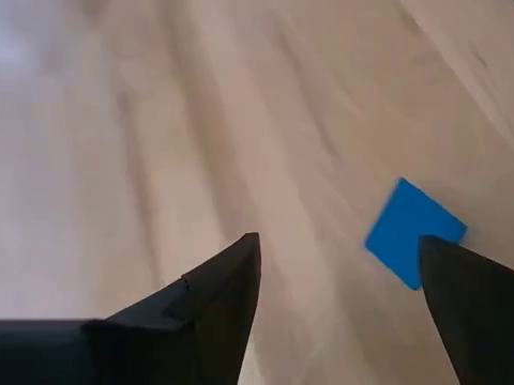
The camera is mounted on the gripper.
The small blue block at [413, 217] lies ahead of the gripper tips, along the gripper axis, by 2.6 cm.
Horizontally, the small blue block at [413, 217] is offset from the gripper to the right.
